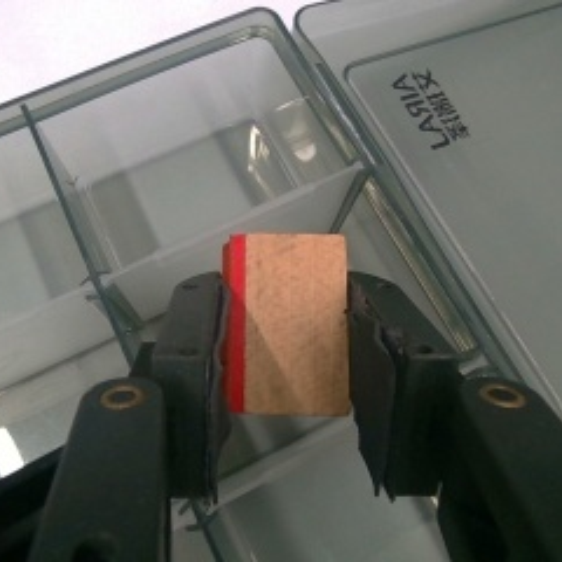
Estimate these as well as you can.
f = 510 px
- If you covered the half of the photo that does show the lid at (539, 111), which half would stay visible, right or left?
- Left
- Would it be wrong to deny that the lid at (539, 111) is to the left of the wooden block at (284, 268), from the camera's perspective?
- No
